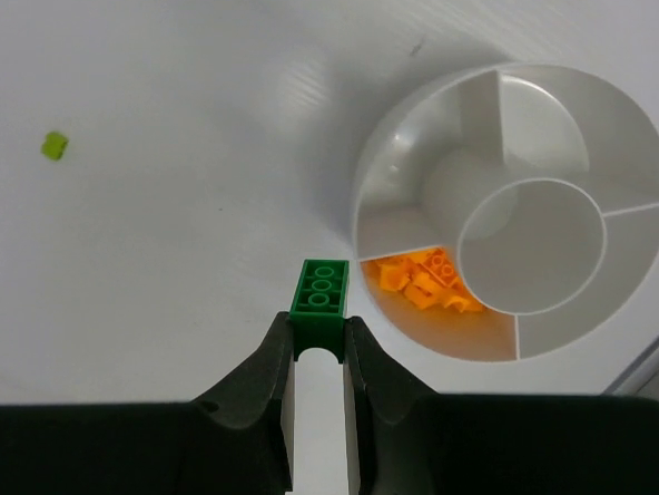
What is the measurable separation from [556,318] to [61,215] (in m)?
0.327

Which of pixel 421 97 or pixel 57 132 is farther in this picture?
pixel 57 132

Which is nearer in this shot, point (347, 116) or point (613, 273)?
point (613, 273)

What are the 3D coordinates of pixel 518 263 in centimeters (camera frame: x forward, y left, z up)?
(22.7, -9.8, -0.8)

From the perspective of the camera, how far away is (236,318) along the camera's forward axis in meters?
0.334

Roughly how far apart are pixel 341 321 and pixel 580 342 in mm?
283

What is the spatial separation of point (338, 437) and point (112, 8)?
0.354 metres

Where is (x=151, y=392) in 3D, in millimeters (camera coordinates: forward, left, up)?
(361, 148, -121)

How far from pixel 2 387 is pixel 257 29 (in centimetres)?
35.4

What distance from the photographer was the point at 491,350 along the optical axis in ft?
0.776

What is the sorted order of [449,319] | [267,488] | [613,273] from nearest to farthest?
[267,488]
[613,273]
[449,319]

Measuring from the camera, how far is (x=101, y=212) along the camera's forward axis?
30.5cm

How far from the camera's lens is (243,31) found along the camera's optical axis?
26.3 cm

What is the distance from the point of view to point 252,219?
0.305 meters

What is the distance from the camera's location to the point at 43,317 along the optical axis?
0.336 metres

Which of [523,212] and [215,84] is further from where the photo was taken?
[215,84]

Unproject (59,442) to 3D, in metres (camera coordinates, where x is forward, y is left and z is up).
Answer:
(0.032, 0.020, -0.014)

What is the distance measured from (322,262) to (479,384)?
9.92 inches

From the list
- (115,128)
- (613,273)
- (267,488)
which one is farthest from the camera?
(115,128)

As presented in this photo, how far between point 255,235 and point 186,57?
0.121 metres

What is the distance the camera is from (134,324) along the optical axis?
338 millimetres

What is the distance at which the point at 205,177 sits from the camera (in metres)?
0.295

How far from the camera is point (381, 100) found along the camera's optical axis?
275 millimetres
